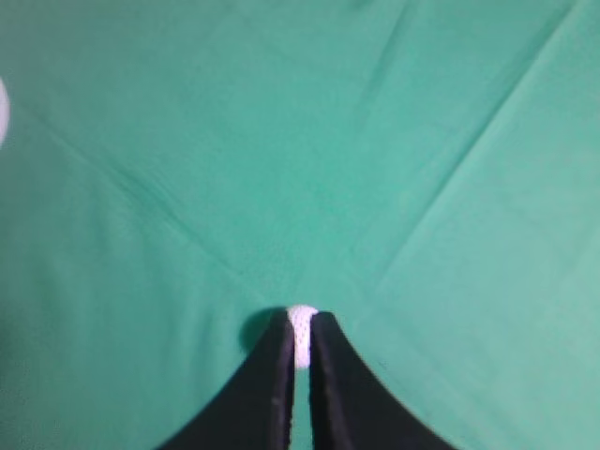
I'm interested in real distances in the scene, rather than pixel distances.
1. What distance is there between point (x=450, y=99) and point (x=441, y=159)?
5.2 cm
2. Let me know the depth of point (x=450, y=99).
37.6 cm
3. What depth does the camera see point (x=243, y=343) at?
34.3 cm
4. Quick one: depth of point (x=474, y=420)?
32.9 cm
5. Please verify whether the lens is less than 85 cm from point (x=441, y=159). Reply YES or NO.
YES
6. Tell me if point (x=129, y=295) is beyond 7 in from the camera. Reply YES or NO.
YES
